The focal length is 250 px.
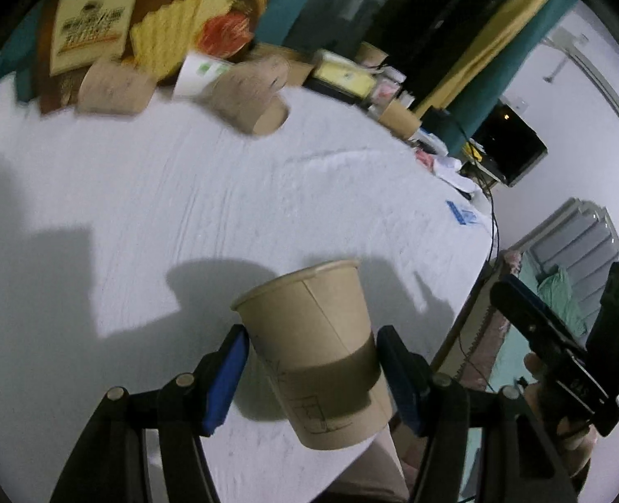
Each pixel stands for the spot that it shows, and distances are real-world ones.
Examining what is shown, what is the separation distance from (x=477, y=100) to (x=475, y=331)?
1.089 metres

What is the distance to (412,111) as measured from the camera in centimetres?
85.8

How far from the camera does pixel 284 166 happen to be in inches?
10.46

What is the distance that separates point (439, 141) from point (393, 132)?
0.172 meters

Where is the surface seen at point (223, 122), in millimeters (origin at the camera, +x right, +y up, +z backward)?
(-106, 160, -271)

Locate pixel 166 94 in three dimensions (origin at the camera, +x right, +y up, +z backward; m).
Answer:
(-0.199, 0.222, -0.263)

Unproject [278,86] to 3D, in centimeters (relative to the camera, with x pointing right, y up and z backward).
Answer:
(-5.1, 27.3, -35.3)

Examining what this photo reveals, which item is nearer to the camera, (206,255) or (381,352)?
(381,352)

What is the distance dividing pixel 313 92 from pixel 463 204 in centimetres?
38.9

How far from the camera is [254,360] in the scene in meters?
0.147

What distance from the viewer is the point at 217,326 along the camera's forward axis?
0.149 metres

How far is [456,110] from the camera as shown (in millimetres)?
829

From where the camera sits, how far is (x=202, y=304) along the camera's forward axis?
152 millimetres

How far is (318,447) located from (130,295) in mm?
141

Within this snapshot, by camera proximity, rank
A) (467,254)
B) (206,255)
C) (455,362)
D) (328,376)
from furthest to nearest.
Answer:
(455,362)
(467,254)
(206,255)
(328,376)

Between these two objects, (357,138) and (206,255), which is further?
(357,138)

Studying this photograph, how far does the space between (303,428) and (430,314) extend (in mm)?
194

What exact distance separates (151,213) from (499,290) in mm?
254

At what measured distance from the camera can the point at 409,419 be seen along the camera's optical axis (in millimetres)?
64

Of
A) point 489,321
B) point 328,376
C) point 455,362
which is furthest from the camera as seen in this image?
point 489,321

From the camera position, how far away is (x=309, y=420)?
0.306 feet

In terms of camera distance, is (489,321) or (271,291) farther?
(489,321)

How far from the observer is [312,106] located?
39.7 cm
